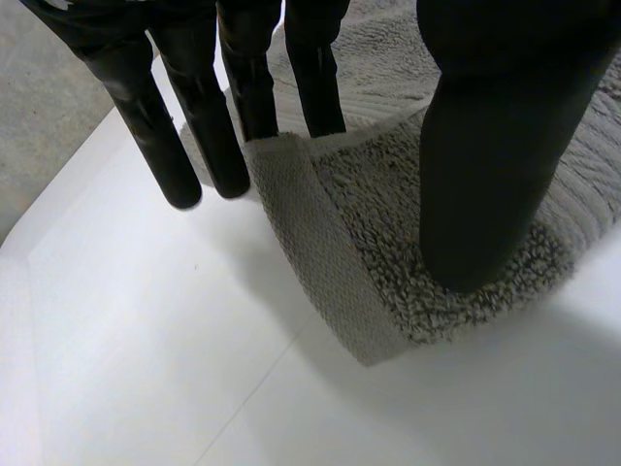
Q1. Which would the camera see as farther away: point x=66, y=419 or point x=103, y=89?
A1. point x=103, y=89

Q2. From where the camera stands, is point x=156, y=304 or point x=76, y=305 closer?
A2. point x=156, y=304

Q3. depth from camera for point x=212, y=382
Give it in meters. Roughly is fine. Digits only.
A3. 0.19

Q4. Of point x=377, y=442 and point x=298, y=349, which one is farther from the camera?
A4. point x=298, y=349

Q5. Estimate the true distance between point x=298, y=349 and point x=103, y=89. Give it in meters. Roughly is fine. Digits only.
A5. 0.55

